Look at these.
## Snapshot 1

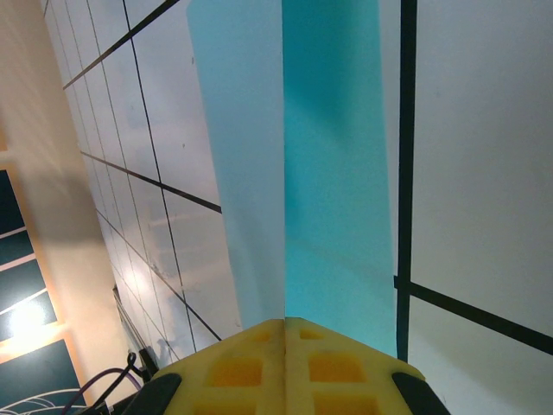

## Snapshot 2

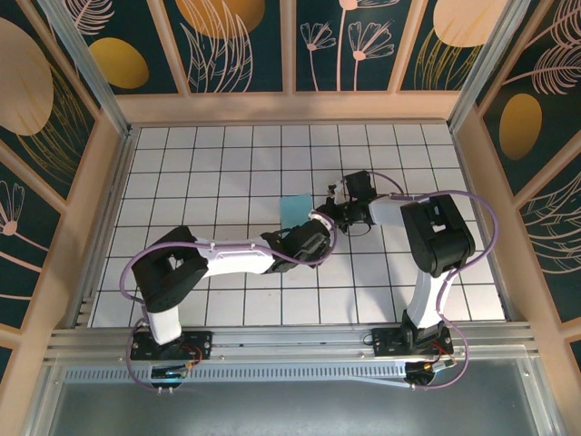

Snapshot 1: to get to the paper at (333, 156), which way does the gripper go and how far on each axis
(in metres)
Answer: 0.015 to the right, 0.042 up, 0.030 forward
